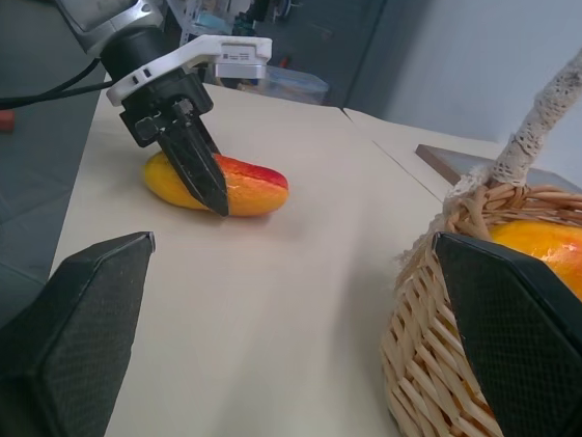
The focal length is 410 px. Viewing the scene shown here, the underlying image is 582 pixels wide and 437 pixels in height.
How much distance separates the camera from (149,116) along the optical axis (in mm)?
267

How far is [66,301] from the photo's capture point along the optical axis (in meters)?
0.061

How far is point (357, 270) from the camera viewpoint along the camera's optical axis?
1.023ft

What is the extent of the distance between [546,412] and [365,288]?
233mm

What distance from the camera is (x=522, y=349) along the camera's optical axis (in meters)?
0.070

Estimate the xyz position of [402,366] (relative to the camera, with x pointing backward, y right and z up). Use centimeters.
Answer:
(-20.0, 5.3, -7.2)

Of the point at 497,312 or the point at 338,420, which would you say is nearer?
the point at 497,312

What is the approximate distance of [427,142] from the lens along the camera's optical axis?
71.6 cm

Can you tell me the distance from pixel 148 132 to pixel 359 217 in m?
0.208

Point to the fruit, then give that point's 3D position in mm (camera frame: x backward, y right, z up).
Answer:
[248, 185], at (-298, -31, 24)

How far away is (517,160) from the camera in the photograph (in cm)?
22.3

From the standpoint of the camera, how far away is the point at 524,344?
2.74 inches

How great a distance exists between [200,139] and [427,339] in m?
0.184

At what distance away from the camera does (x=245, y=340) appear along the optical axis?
22.7cm

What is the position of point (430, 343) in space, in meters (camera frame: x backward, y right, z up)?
(-0.181, 0.060, -0.054)

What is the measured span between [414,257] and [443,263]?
0.408 ft

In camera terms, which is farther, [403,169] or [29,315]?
[403,169]
